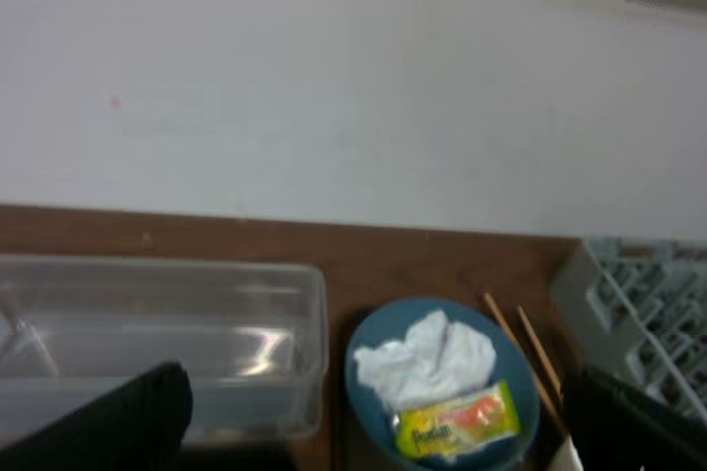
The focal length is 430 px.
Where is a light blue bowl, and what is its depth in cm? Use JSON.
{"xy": [386, 325], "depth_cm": 49.5}
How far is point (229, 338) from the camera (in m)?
0.476
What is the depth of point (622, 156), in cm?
64.5
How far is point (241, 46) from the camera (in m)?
0.486
